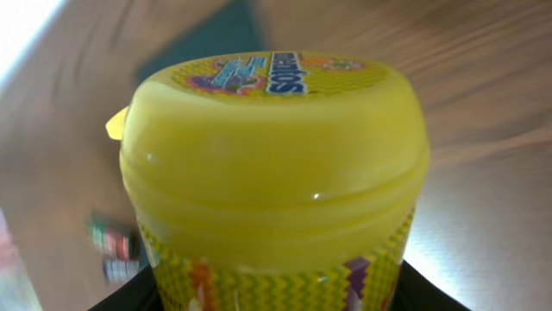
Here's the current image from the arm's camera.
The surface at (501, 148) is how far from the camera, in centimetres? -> About 19.1 centimetres from the camera.
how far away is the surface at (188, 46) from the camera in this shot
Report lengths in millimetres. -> 307 millimetres.
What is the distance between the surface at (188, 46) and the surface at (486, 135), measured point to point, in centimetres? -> Roughly 28.8 centimetres.
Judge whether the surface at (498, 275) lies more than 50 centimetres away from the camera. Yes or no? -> No.
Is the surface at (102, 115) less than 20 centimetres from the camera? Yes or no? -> No.
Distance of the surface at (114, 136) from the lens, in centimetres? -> Estimated at 41.5 centimetres.
